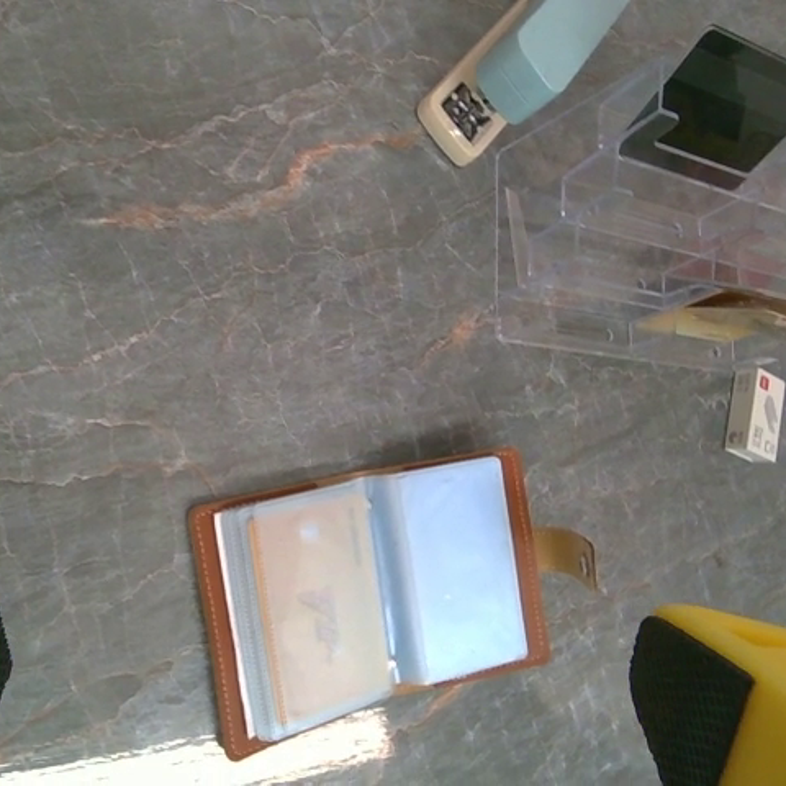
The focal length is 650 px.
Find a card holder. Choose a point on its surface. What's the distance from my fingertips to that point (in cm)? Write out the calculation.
Where the fingertips would meet: pixel (319, 633), depth ~ 9.4 cm
Card holder: pixel (226, 528), depth ~ 26.0 cm
Forward = object depth - fingertip depth = 26.0 - 9.4 = 16.6 cm
Right of the fingertips ~ -3.5 cm
Down from the fingertips ~ 1.9 cm
Straight-line distance = sqrt(forward**2 + right**2 + down**2) = sqrt(16.6**2 + (-3.5)**2 + 1.9**2) = 17.1 cm
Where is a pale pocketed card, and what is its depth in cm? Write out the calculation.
Location: (313, 547)
Edges: (306, 501), (336, 705)
Span in pixels = sqrt((336 - 306)**2 + (705 - 501)**2) = 206 px
Real span ~ 8.7 cm
Distance from the camera = focal length * real span / span in pixels = 650 * 8.7 / 206 = 27.5 cm
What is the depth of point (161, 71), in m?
0.270
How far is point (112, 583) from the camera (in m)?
0.249
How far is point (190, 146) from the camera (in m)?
0.273
